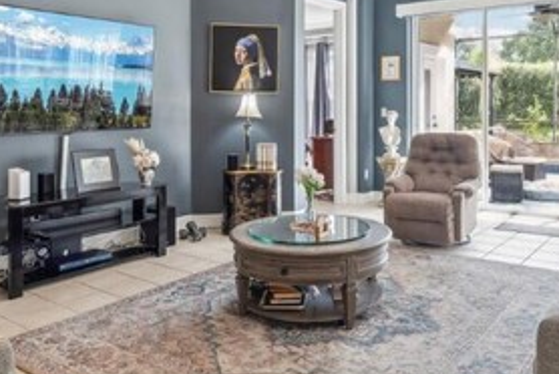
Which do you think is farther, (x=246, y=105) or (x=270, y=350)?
(x=246, y=105)

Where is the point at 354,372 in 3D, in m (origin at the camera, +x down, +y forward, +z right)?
(0.80, 2.52, 0.34)

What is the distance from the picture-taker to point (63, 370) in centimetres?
264

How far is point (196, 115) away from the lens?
529 centimetres

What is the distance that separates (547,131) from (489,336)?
3470mm

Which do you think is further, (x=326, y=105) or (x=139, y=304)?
(x=326, y=105)

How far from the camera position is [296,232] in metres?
3.22

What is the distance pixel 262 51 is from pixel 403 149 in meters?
2.31

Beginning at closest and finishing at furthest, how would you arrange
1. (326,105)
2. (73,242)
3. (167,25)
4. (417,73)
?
(73,242)
(167,25)
(417,73)
(326,105)

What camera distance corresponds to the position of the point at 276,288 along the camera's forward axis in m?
3.15

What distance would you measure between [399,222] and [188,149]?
210 cm

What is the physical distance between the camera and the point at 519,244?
462 centimetres

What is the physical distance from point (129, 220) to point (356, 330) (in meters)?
2.13

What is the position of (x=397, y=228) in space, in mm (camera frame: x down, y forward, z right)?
(321, 4551, 976)

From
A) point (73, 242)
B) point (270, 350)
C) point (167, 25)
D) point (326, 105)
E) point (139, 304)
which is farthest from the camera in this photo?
point (326, 105)

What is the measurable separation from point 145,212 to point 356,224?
1803 millimetres

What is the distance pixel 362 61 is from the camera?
6.50 meters

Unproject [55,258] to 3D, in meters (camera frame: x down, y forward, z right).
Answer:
(0.46, 3.96, -1.52)

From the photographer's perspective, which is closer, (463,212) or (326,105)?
(463,212)

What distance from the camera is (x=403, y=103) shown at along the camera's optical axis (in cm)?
641

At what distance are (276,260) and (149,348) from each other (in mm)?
736

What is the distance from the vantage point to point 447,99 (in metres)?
6.38

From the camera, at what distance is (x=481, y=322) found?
9.93 feet
